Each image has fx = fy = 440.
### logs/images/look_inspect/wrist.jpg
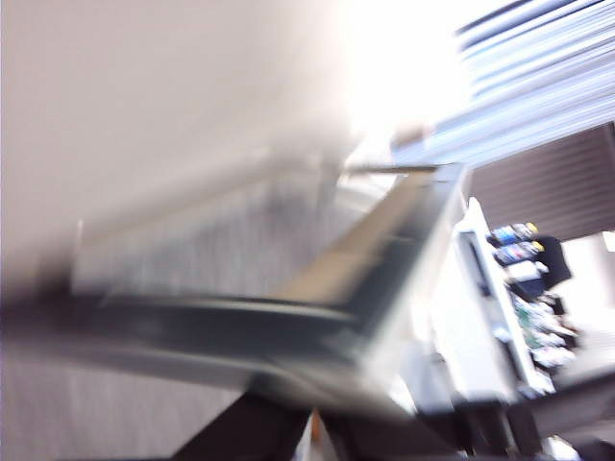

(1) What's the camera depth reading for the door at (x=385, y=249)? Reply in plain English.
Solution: Close to 14.3 centimeters.
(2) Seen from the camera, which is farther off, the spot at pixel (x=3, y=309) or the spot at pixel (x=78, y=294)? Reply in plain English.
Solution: The spot at pixel (x=78, y=294) is the more distant one.
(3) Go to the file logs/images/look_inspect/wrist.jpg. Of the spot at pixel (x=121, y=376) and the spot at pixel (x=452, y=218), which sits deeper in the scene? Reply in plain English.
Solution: the spot at pixel (x=121, y=376)
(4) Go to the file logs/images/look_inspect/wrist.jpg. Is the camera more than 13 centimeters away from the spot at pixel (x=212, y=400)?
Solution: Yes
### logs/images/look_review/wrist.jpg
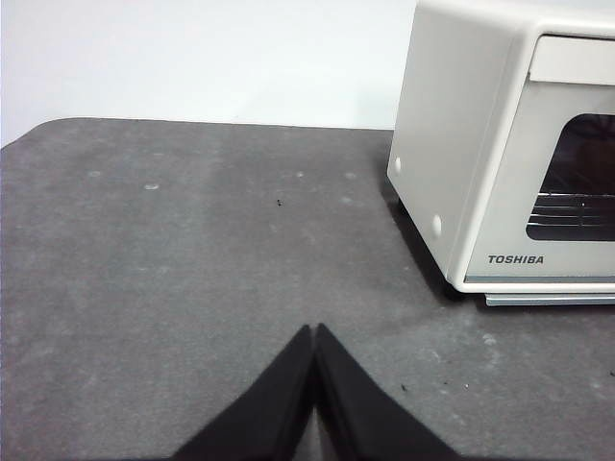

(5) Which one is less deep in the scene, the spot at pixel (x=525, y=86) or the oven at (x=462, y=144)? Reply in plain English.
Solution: The spot at pixel (x=525, y=86), it seems.
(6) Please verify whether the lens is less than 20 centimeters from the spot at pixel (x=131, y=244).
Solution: No
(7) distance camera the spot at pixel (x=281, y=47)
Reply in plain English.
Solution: Estimated at 65.9 centimeters.
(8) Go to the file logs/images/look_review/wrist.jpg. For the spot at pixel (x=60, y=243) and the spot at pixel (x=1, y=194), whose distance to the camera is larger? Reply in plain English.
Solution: The more distant is the spot at pixel (x=1, y=194).
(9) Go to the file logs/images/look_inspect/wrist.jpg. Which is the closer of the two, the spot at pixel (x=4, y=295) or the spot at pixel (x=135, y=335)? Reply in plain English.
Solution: The spot at pixel (x=135, y=335), I think.
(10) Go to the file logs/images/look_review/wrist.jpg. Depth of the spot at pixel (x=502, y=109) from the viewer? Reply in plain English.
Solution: About 25.3 centimeters from the camera.
